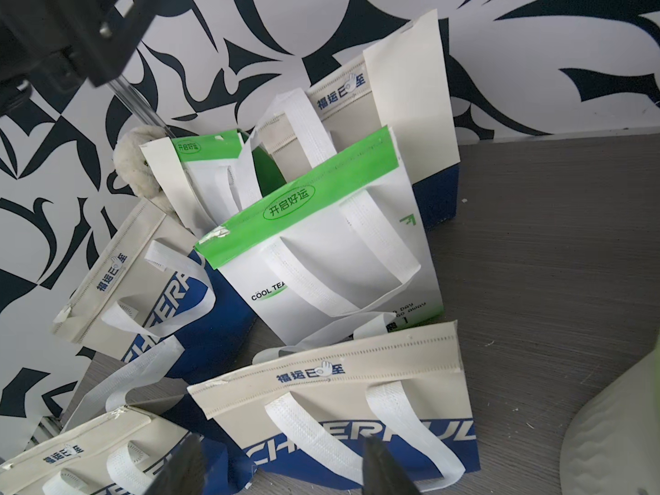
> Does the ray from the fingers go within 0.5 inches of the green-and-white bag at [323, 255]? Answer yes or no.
no
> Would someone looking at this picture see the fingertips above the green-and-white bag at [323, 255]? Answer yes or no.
no
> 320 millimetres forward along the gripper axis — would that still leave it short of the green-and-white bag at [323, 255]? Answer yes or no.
no
